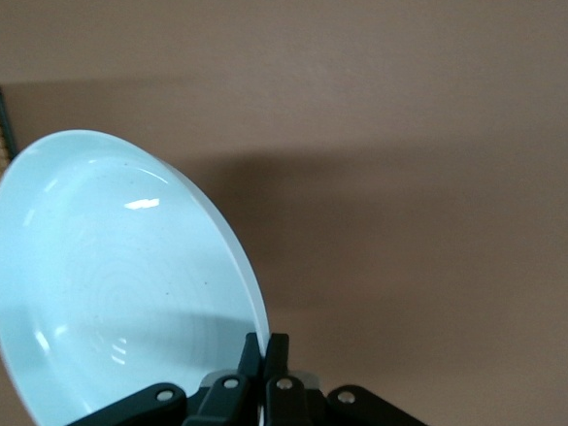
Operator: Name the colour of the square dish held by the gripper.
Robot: The dish is round, and pale blue.
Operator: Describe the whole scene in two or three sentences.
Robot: A black gripper at the bottom of the view pinches the rim of a shiny, pale-blue round dish. Behind it is a plain brownish surface with a soft shadow across it. A small part of something dark and tan shows at the left edge.
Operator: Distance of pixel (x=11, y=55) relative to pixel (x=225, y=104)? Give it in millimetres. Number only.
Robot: 252
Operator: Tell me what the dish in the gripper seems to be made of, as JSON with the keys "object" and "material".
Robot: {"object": "dish", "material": "glazed ceramic or glossy plastic"}
